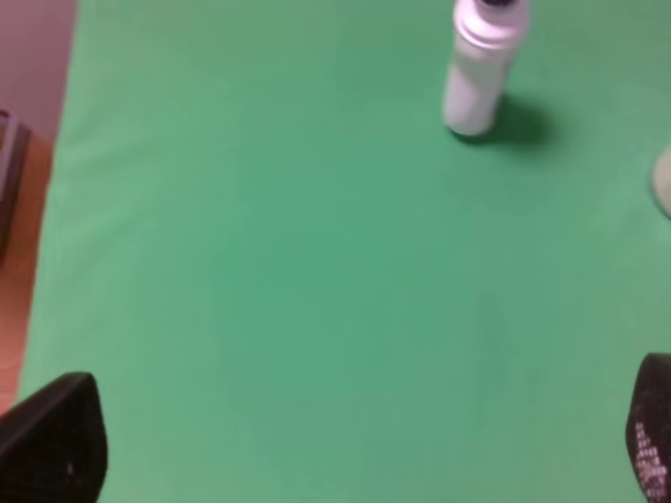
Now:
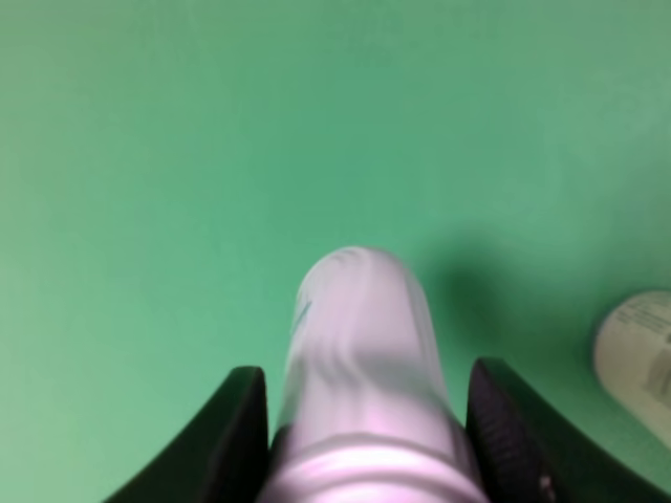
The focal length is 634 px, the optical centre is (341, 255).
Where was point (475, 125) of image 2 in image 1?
[572, 27]
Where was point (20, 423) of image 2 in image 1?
[216, 204]
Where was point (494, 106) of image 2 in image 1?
[585, 16]
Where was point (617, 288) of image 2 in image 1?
out of view
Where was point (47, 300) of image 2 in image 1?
[253, 119]
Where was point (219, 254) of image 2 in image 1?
[379, 98]
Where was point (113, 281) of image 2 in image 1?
[301, 110]
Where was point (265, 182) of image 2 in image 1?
[417, 53]
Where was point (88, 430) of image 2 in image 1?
[265, 213]
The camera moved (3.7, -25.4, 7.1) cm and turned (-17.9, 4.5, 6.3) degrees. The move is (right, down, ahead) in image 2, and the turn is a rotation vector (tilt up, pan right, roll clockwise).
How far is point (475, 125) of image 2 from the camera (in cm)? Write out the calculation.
In image 1: (572, 27)
Lens distortion: small
With the camera's turn undone = (572, 27) rotated by (17.9, -4.5, -6.3) degrees = (513, -251)
Parallax in y = -251 − 125 = -376 px
Pixels from centre = -251 − 255 = -506 px
Depth = (focal length × move down − pixels from centre × move ahead) ÷ parallax = (634 × (-25.4) − (-506) × 7.1) ÷ (-376) = (-16103.6 − (-3592.6)) ÷ (-376) = -12511 ÷ (-376) = 33.3 cm
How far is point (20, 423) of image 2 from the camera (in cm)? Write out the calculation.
In image 1: (216, 204)
Lens distortion: small
With the camera's turn undone = (216, 204) rotated by (17.9, -4.5, -6.3) degrees = (134, 8)
Parallax in y = 8 − 423 = -415 px
Pixels from centre = 8 − 255 = -247 px
Depth = (focal length × move down − pixels from centre × move ahead) ÷ parallax = (634 × (-25.4) − (-247) × 7.1) ÷ (-415) = (-16103.6 − (-1753.7)) ÷ (-415) = -14349.9 ÷ (-415) = 34.6 cm
